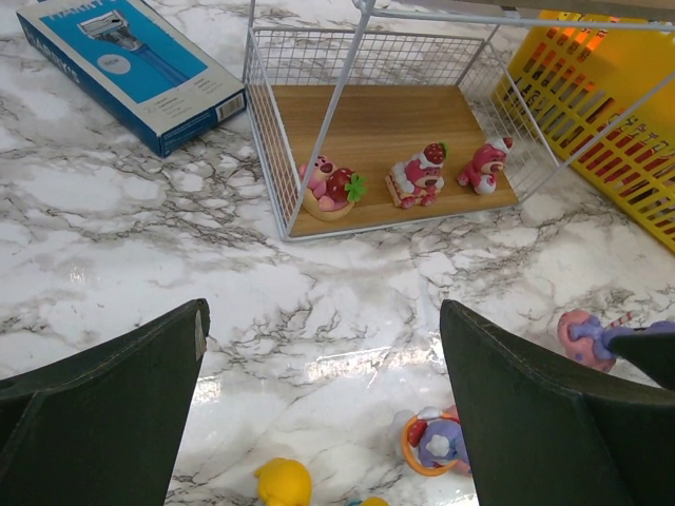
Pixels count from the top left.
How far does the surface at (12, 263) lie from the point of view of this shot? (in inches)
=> Around 12.8 in.
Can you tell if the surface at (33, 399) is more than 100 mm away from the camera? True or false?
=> False.
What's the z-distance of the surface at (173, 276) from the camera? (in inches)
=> Around 14.1 in.
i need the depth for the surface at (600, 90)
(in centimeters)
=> Around 48.0 cm.
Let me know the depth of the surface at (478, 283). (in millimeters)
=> Around 448 mm.
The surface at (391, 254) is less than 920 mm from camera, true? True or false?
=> True.
